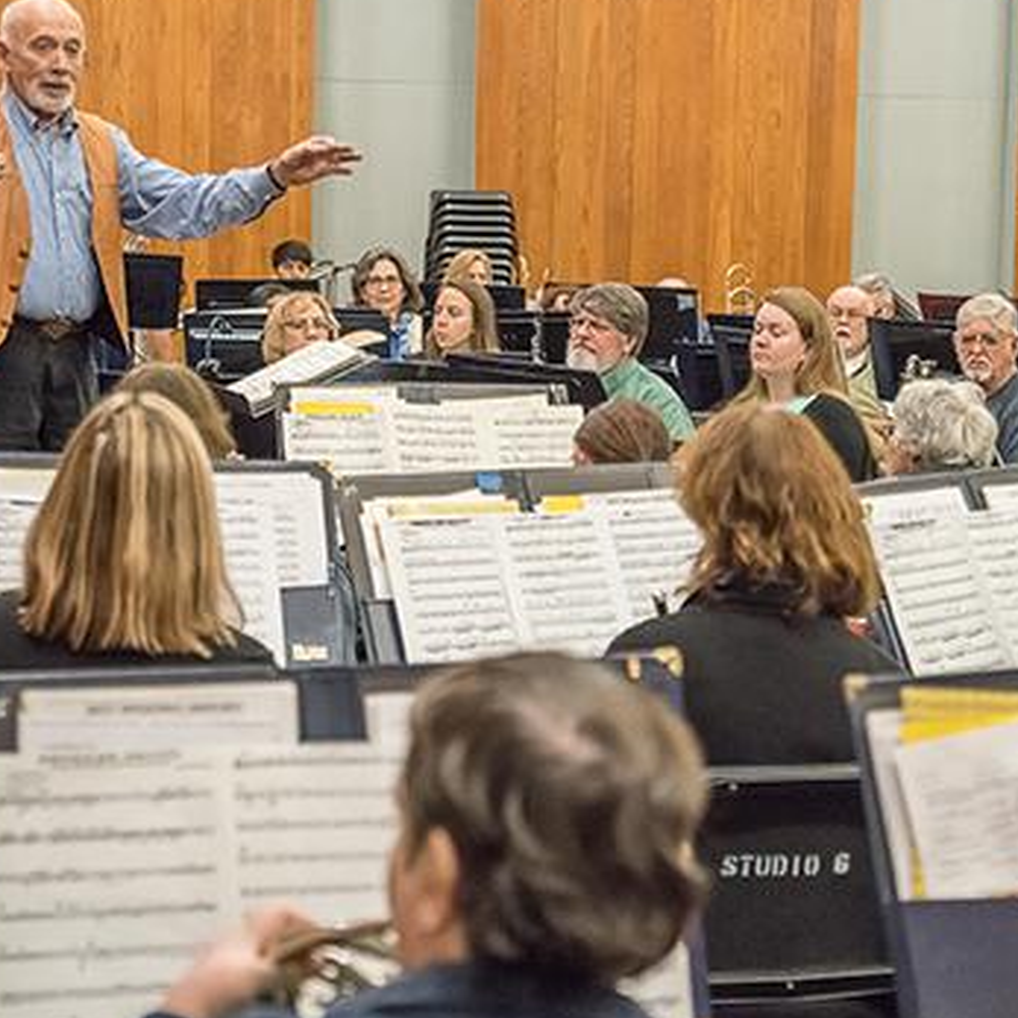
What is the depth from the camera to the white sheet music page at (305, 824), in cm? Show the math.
Edges: (319, 743), (320, 923)
Real size across the view: about 18.6 cm
Apparent size = sqrt((320 - 319)^2 + (923 - 743)^2) = 180 px
Focal length: about 2670 px
Distance from the camera = focal length * real size / apparent size = 2670 * 18.6 / 180 = 275.9 cm
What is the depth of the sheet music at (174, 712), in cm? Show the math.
Edges: (15, 723), (298, 712)
Real size across the view: about 29.2 cm
Apparent size = sqrt((298 - 15)^2 + (723 - 712)^2) = 283 px
Distance from the camera = focal length * real size / apparent size = 2670 * 29.2 / 283 = 275.5 cm
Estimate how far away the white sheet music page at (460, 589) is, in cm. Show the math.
Edges: (438, 517), (459, 660)
Real size across the view: about 25.1 cm
Apparent size = sqrt((459 - 438)^2 + (660 - 517)^2) = 145 px
Distance from the camera = focal length * real size / apparent size = 2670 * 25.1 / 145 = 462.2 cm
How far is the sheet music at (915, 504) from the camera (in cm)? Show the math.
Edges: (864, 508), (966, 491)
Real size across the view: about 19.0 cm
Apparent size = sqrt((966 - 864)^2 + (508 - 491)^2) = 103 px
Distance from the camera = focal length * real size / apparent size = 2670 * 19.0 / 103 = 492.5 cm
